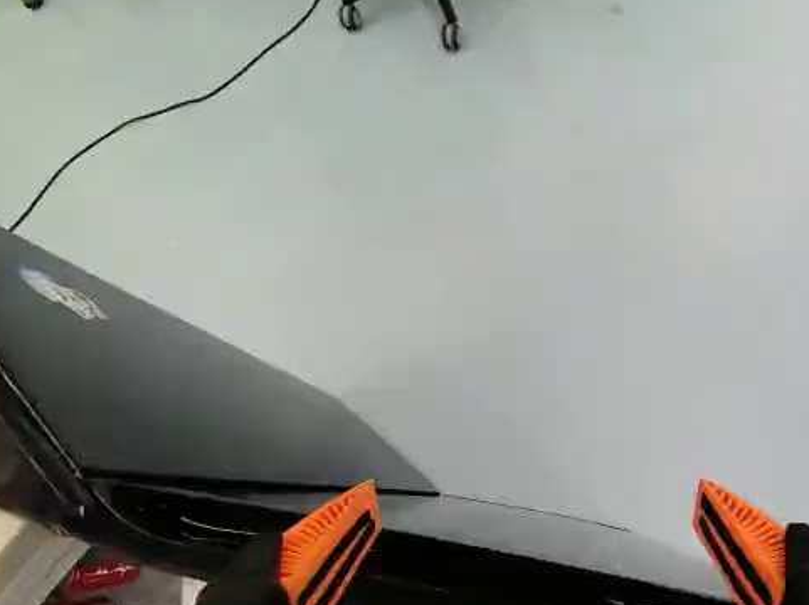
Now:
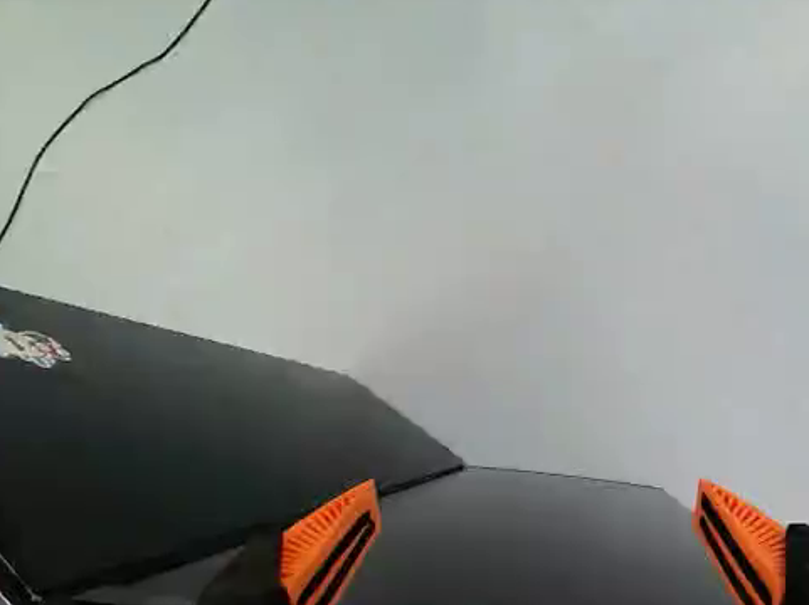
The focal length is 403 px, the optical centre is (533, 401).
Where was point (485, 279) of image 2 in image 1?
[476, 322]
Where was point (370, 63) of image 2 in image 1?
[395, 131]
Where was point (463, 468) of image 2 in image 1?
[439, 494]
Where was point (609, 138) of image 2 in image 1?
[596, 216]
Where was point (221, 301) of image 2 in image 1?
[217, 317]
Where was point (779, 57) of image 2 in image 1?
[740, 169]
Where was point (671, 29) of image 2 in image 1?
[653, 138]
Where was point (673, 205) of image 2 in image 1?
[648, 276]
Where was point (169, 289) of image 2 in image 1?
[166, 301]
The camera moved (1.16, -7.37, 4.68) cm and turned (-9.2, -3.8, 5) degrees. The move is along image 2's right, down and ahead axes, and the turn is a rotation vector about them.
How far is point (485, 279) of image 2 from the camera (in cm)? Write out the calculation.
Match in image 1: (476, 322)
Lens distortion: small
Corrected for the turn = (476, 322) rotated by (9.2, 3.8, -5) degrees = (491, 257)
Shift in y = 257 − 279 = -22 px
Pixels from centre = 257 − 401 = -144 px
Depth = (focal length × move down − pixels from centre × move ahead) ÷ shift = (403 × (-7.37) − (-144) × 4.68) ÷ (-22) = (-2970.11 − (-673.92)) ÷ (-22) = -2296.19 ÷ (-22) = 104.4 cm
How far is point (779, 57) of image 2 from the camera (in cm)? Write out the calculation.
Match in image 1: (740, 169)
Lens distortion: too large to triangulate
Estimated depth ≈ 99.4 cm
